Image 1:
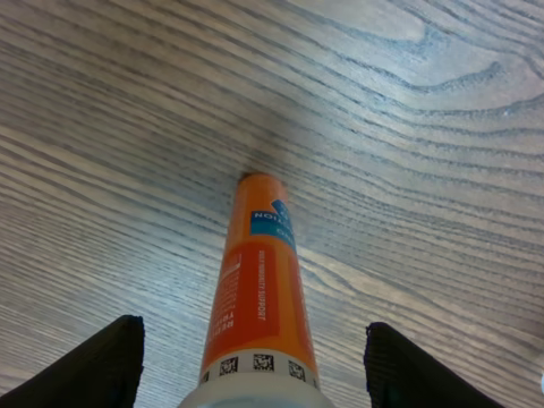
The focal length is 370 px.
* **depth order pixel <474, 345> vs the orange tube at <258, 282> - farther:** Pixel <474, 345>
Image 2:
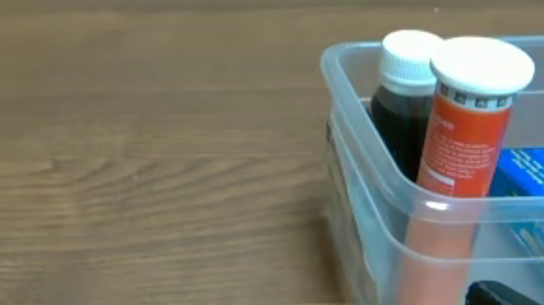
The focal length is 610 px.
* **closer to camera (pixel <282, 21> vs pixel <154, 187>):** Pixel <154, 187>
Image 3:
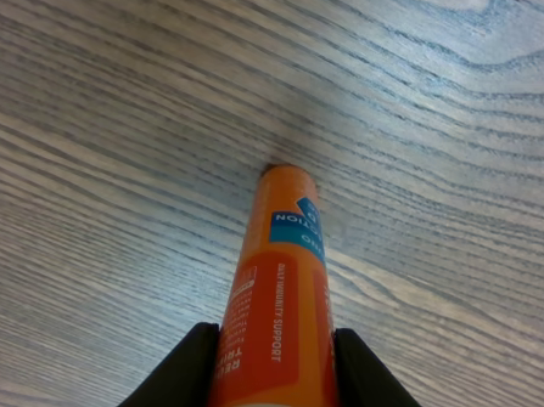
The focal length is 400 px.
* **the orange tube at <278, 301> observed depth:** 86 millimeters
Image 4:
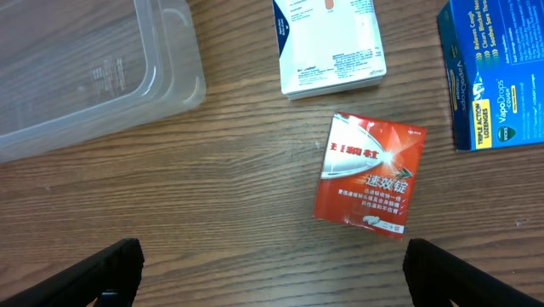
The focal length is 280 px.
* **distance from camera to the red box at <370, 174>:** 210 millimeters
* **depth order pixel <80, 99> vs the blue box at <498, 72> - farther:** Pixel <80, 99>
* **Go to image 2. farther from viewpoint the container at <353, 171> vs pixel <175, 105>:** Pixel <175, 105>
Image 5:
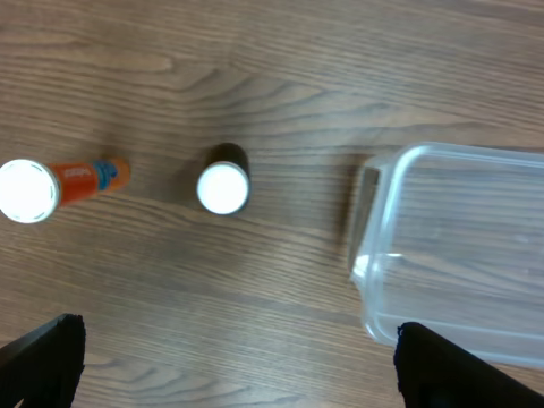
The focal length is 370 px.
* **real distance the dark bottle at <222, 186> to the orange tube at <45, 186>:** 94 millimeters
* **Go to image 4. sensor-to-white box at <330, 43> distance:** 210 millimeters
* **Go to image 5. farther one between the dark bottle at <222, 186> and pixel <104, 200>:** Pixel <104, 200>
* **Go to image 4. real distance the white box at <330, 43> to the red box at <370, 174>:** 105 millimeters
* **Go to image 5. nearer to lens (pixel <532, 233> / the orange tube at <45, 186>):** The orange tube at <45, 186>
